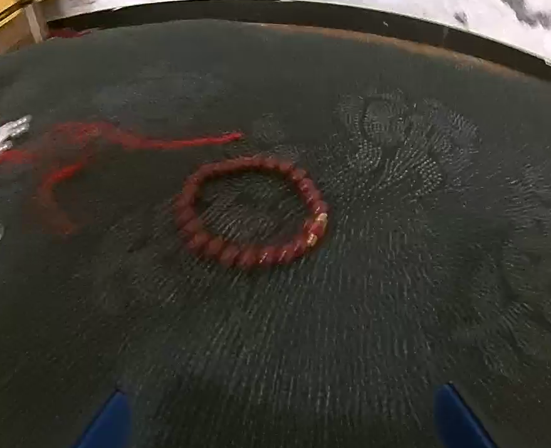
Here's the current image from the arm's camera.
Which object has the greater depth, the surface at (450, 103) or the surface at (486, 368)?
the surface at (450, 103)

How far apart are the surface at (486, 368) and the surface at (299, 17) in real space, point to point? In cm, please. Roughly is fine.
147 centimeters

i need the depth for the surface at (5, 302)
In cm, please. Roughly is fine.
15 centimeters

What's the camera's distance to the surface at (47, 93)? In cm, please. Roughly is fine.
26 centimeters

